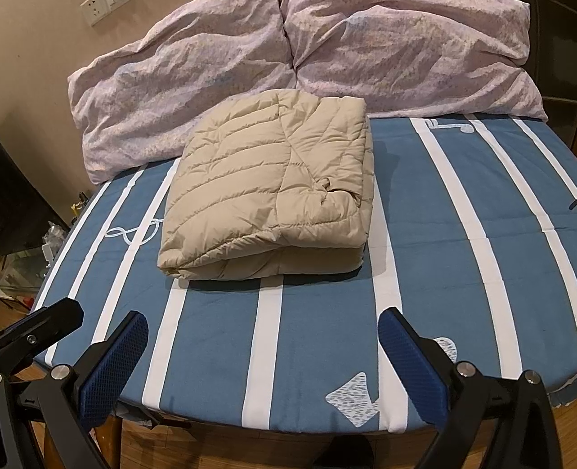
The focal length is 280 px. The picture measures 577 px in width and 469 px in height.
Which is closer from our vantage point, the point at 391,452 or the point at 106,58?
the point at 106,58

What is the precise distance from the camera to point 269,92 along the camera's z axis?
407mm

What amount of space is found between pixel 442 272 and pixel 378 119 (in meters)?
0.35

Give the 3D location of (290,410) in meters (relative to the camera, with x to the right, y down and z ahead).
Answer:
(0.005, 0.164, 0.223)

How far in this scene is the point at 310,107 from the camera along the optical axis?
374 mm

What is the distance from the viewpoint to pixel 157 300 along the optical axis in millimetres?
344

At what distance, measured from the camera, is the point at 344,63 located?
44.8 cm

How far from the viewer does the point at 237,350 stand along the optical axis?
0.28 metres

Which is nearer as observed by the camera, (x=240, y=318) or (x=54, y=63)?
(x=240, y=318)

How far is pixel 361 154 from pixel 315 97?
0.14 meters

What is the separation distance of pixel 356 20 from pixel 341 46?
6.4cm

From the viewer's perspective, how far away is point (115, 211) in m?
0.53

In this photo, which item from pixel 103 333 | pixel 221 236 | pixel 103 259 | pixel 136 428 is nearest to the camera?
pixel 221 236

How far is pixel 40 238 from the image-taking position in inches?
34.39

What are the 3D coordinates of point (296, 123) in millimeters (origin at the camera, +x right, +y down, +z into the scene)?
(13, -154, 365)

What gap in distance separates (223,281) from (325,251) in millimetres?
139

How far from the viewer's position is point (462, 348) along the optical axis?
0.22 metres

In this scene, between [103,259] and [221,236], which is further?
[103,259]

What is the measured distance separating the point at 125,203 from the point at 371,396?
1.934 feet

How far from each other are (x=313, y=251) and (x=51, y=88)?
98.6cm

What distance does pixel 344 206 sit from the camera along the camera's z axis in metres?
0.27

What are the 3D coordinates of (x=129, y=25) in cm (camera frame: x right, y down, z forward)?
(-39.9, -55.4, 48.0)

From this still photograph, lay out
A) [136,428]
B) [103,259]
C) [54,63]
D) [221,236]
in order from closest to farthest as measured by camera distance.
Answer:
[221,236]
[103,259]
[54,63]
[136,428]
